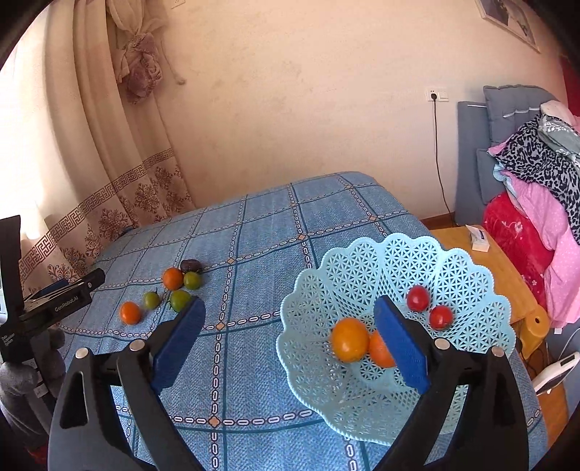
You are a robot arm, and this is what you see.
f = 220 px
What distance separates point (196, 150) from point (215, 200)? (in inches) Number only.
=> 12.6
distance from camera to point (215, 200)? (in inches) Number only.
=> 49.7
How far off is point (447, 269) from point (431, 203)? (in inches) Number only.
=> 54.2
